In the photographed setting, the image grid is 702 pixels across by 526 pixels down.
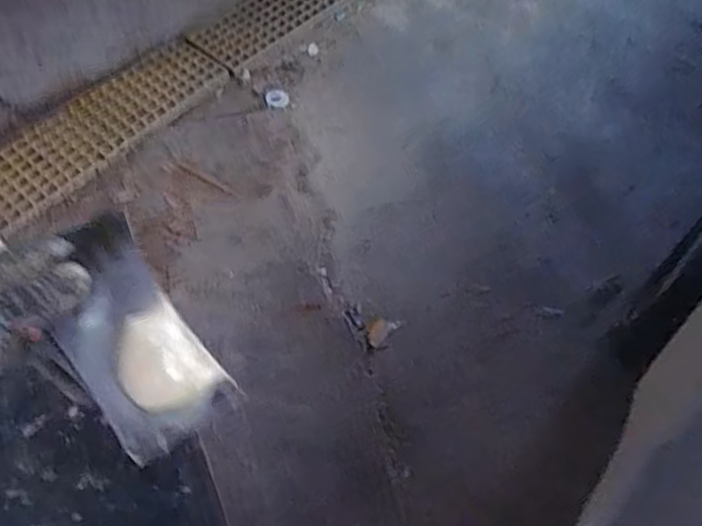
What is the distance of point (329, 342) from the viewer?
1455 mm

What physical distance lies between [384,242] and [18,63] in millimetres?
910

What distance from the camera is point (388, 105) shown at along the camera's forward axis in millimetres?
1658

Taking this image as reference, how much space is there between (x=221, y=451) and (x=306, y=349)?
11.70 inches

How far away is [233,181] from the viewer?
1584 mm

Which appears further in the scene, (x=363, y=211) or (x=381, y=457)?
(x=363, y=211)

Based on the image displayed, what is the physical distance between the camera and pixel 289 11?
5.466ft

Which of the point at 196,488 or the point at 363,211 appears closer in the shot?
the point at 196,488

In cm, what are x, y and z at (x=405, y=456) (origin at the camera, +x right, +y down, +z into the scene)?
(11.7, 42.3, 135.3)

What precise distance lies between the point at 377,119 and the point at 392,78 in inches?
4.76

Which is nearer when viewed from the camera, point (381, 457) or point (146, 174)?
point (381, 457)

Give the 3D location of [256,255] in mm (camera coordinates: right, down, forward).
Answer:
(-235, -18, 1529)

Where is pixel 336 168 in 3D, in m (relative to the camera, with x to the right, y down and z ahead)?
(-0.040, -0.250, 1.632)

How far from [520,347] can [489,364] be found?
8.4 centimetres

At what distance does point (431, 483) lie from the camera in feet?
4.362

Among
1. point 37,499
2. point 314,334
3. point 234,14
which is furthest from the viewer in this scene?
point 234,14

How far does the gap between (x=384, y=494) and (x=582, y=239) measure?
2.530 feet

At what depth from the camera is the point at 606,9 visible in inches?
64.83

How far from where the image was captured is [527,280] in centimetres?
152.2

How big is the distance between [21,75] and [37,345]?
1.146 metres

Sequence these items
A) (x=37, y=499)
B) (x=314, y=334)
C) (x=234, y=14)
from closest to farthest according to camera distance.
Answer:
(x=37, y=499) < (x=314, y=334) < (x=234, y=14)

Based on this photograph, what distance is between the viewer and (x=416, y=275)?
5.045 ft

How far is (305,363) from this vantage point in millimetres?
1430
